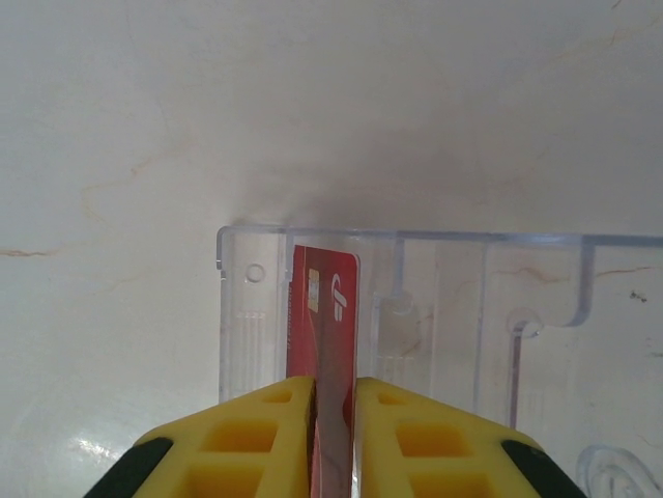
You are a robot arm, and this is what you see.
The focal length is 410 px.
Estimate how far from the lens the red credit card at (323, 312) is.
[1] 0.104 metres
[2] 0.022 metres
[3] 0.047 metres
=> 1
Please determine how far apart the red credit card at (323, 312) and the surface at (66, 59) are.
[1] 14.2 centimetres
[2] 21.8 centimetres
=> 1
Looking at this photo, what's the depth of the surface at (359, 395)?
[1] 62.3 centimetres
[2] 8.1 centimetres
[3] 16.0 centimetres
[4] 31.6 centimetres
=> 2
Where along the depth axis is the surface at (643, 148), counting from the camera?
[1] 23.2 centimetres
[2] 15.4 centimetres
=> 2
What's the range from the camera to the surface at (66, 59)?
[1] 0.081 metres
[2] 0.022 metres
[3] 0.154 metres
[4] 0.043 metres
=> 3
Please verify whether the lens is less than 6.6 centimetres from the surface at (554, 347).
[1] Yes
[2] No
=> 2
